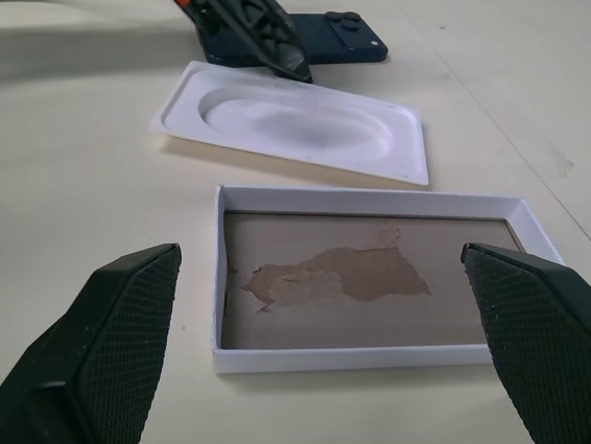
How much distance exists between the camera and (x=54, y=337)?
6.1cm

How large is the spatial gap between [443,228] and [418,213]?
0.053ft

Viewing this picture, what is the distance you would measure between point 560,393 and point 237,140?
0.718 ft

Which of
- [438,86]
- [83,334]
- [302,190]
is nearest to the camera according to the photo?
[83,334]

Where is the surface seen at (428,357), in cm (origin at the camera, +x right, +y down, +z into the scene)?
(5.7, 5.8, 17.6)

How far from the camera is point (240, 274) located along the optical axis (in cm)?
19.9

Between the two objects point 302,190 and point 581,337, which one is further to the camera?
point 302,190

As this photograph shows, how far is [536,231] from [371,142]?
11.5 cm

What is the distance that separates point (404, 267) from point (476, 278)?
0.383ft

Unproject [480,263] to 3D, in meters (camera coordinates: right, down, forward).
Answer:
(0.043, 0.010, 0.097)

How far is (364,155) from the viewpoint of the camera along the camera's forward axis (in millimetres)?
272

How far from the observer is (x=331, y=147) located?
0.274 meters

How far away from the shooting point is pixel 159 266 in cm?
8.7

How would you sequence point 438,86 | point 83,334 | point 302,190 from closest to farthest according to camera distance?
1. point 83,334
2. point 302,190
3. point 438,86

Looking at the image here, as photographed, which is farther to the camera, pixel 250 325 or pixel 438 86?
pixel 438 86

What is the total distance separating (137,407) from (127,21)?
0.370m

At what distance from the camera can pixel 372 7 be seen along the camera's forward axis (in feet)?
1.501

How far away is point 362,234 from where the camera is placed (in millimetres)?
226

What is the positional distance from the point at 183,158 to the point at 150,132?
0.033 metres

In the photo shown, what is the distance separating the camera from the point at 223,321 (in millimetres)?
182

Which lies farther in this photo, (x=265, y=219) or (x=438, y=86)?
(x=438, y=86)

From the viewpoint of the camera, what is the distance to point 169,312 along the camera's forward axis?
0.094m

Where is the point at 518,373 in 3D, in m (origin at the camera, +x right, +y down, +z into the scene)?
(0.043, 0.029, 0.080)
